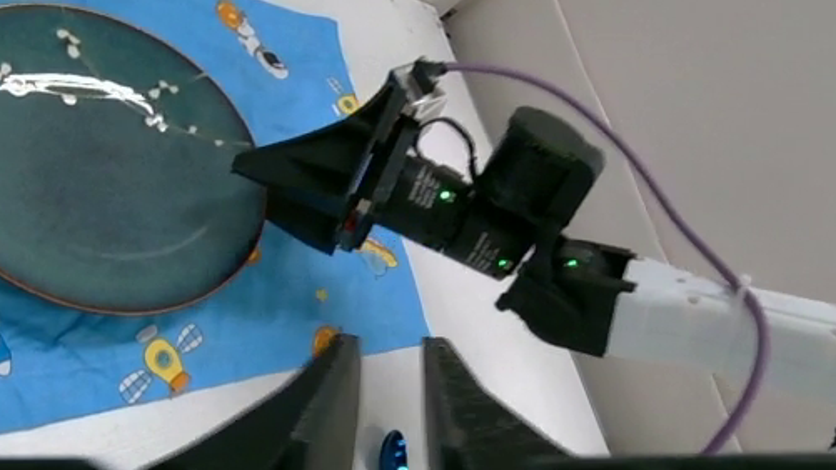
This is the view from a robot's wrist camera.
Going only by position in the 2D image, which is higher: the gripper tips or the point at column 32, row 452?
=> the gripper tips
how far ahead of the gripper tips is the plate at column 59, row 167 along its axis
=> 22.4cm
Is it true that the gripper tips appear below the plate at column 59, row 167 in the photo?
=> yes
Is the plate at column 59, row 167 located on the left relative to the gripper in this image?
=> yes
